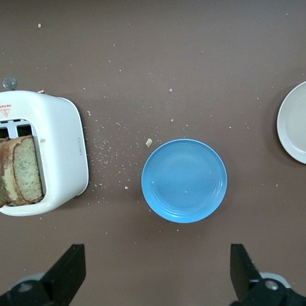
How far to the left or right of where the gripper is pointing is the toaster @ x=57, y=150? Should be 20.0 cm left.
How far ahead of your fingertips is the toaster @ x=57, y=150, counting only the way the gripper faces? Approximately 28.2 cm.
